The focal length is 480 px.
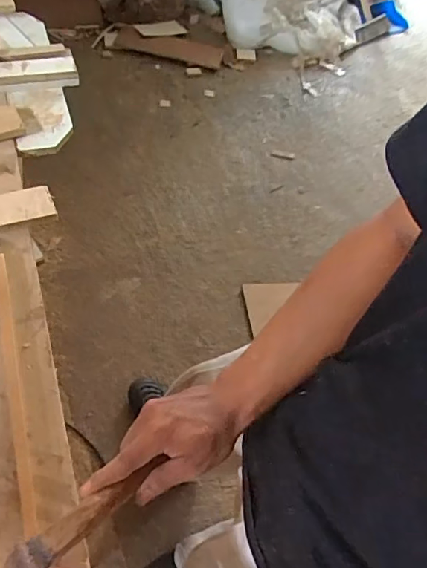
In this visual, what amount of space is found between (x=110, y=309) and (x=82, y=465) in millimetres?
473

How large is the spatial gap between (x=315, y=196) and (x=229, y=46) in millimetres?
1080

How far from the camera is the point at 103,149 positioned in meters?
1.839

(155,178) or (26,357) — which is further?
(155,178)

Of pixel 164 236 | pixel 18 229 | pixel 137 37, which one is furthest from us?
pixel 137 37

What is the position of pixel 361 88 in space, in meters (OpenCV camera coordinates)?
(0.755, -1.037, 2.601)

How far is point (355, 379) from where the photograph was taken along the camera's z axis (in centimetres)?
41.7

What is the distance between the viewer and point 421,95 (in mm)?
2565

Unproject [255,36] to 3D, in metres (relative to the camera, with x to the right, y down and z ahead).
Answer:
(0.219, -1.355, 2.571)

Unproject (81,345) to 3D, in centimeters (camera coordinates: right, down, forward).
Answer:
(-40.5, 18.4, 142.5)

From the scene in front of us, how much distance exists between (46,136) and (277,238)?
1.111 meters

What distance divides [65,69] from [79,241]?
0.767 m

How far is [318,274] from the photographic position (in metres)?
0.492

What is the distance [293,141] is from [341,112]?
1.369ft

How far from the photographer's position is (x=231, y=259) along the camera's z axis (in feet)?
5.729

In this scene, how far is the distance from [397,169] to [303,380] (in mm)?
212

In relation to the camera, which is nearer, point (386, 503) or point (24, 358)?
point (386, 503)

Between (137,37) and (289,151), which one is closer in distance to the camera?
(289,151)

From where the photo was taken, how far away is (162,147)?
6.536 feet

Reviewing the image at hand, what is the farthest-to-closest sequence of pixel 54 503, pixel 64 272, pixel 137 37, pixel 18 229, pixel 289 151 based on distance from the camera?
pixel 137 37 > pixel 289 151 > pixel 64 272 > pixel 18 229 > pixel 54 503

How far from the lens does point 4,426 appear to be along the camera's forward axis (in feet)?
1.915

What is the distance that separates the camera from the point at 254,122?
7.258ft

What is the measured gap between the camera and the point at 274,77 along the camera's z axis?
2.435 m
